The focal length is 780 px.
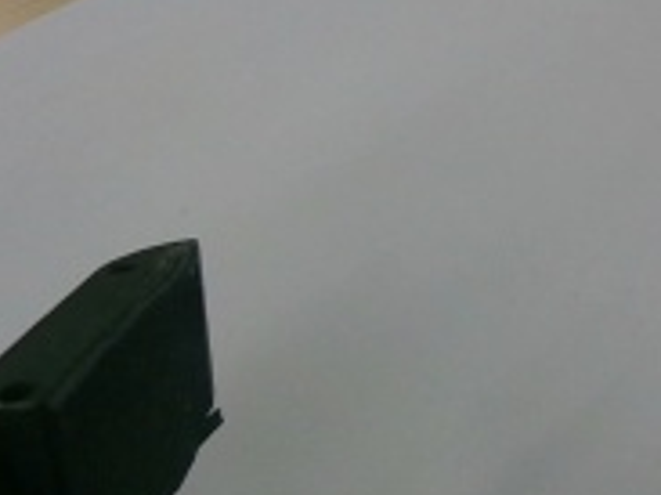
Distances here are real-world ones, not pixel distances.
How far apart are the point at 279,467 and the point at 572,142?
0.144 m

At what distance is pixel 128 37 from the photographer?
1.147 ft

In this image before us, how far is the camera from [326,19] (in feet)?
1.092

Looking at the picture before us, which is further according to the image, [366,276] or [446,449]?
[366,276]

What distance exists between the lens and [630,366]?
20.2 centimetres

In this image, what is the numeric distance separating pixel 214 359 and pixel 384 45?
6.02 inches

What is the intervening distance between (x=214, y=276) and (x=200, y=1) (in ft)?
0.533

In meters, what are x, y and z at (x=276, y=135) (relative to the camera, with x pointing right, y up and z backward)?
(-0.019, 0.041, -0.289)

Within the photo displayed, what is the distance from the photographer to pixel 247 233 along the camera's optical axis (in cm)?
26.0

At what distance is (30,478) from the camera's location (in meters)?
0.069

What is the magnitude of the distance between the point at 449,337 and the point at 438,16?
0.161m

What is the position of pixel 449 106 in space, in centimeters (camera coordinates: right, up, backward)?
(4.4, 5.2, -28.4)

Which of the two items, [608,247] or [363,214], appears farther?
[363,214]

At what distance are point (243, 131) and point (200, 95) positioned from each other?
0.031 meters

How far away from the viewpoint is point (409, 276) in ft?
0.773

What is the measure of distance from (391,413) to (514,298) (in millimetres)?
50

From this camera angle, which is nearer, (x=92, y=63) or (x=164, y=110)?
(x=164, y=110)

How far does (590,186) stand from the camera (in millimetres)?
246

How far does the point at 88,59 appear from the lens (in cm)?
34.4

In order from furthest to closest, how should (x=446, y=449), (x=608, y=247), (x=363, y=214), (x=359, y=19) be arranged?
(x=359, y=19) → (x=363, y=214) → (x=608, y=247) → (x=446, y=449)

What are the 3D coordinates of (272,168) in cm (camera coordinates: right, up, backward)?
(-1.9, 2.8, -27.9)

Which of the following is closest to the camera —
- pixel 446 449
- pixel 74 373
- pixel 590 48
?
pixel 74 373

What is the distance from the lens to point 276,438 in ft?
0.686
